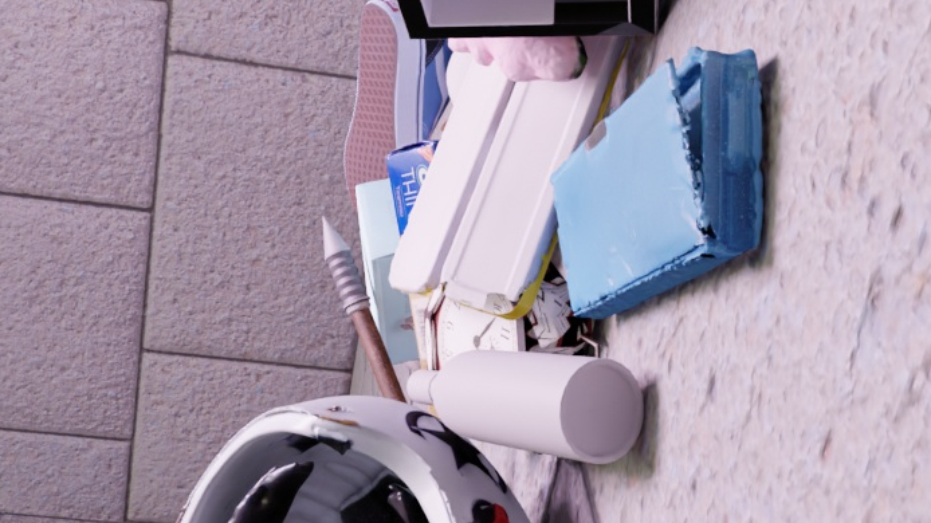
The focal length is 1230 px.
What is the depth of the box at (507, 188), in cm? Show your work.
Edges: (593, 36), (505, 302)
Real span ≈ 17.6 cm
Span in pixels = √((593 − 505)² + (302 − 36)²) = 280 px
Depth = focal length × real span / span in pixels = 1230 × 17.6 / 280 = 77.3 cm
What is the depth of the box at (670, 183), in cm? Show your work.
Edges: (751, 51), (576, 314)
Real span ≈ 15.6 cm
Span in pixels = √((751 − 576)² + (314 − 51)²) = 316 px
Depth = focal length × real span / span in pixels = 1230 × 15.6 / 316 = 60.7 cm
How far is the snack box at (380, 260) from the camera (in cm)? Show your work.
Edges: (377, 180), (408, 373)
Real span ≈ 16.1 cm
Span in pixels = √((408 − 377)² + (373 − 180)²) = 195 px
Depth = focal length × real span / span in pixels = 1230 × 16.1 / 195 = 101.6 cm
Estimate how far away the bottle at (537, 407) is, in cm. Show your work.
Edges: (403, 387), (643, 417)
Real span ≈ 13.6 cm
Span in pixels = √((643 − 403)² + (417 − 387)²) = 242 px
Depth = focal length × real span / span in pixels = 1230 × 13.6 / 242 = 69.1 cm
